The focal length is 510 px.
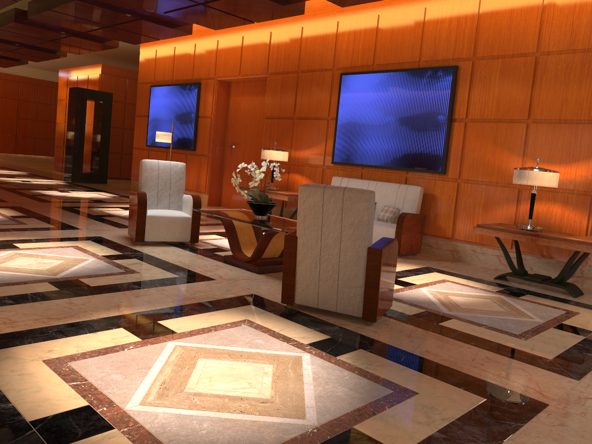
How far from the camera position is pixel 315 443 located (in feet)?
6.69

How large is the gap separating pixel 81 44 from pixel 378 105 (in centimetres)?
759

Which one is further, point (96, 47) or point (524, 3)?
point (96, 47)

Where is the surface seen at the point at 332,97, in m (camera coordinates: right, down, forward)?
(0.59, -1.69, 8.37)

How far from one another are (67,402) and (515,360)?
2571 millimetres

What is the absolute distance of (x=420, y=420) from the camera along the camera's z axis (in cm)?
231

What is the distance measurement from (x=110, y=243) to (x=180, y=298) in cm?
223

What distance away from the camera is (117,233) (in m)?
6.45

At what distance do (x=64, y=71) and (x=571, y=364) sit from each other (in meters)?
18.2

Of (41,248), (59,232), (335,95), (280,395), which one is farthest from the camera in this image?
(335,95)

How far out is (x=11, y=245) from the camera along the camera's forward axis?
5126 mm

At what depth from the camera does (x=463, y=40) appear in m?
6.80

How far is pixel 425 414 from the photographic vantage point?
2379mm

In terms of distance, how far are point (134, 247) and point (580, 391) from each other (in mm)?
4404

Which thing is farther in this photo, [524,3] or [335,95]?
[335,95]

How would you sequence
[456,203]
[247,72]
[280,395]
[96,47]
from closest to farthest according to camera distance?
[280,395] < [456,203] < [247,72] < [96,47]

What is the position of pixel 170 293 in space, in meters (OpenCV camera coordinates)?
(-0.97, 0.71, 3.98)

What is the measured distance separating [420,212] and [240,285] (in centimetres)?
363

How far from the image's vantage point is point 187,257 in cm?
538

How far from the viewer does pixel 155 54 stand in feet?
40.0

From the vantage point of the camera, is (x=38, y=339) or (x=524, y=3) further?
(x=524, y=3)

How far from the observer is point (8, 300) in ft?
11.2

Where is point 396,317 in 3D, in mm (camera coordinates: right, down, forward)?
(768, 885, 3923)
